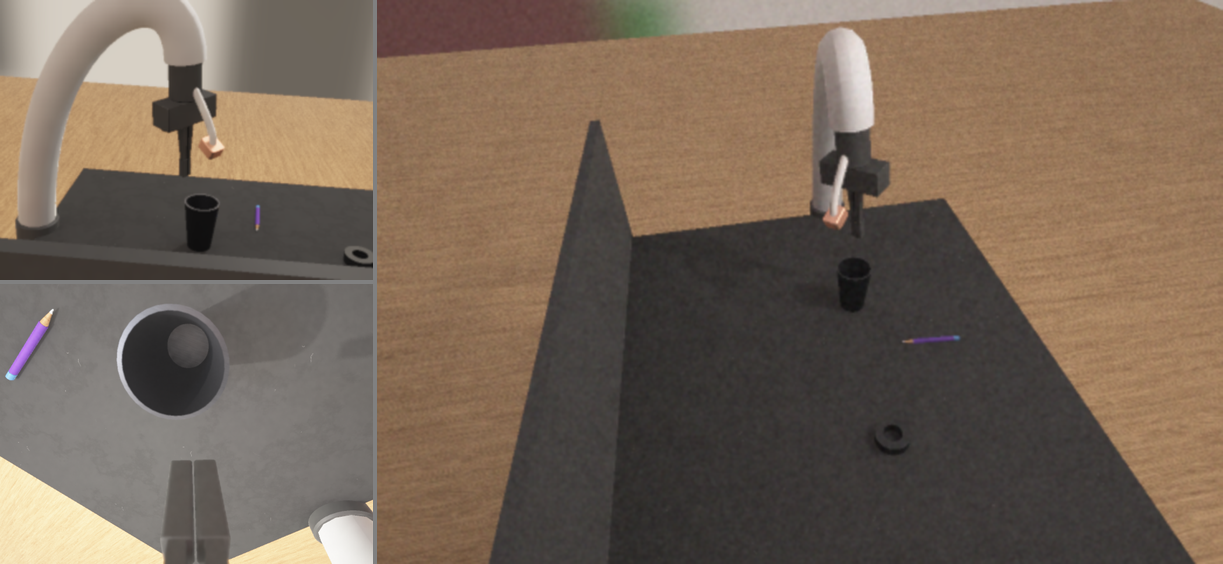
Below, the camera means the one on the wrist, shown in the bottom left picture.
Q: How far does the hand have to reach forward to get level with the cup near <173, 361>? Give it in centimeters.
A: 14.8 centimetres
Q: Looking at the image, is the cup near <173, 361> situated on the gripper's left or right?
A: left
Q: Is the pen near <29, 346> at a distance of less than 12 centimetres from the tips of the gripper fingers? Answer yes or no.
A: no
